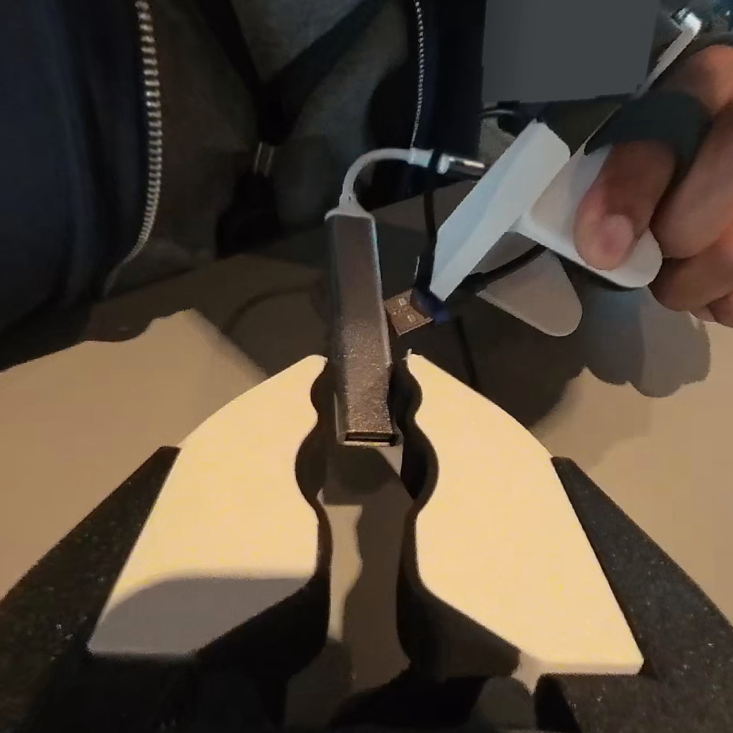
Compute the depth of point (321, 642) in camera coordinates. Reply in plain English.
Its depth is about 7.7cm.

So which is further, point (178, 550) or point (539, 218)? Reply in plain English.
Point (539, 218), by depth.

Looking at this photo, what's the depth of point (340, 397)? Reply in plain English.
I'd say 13.8cm.

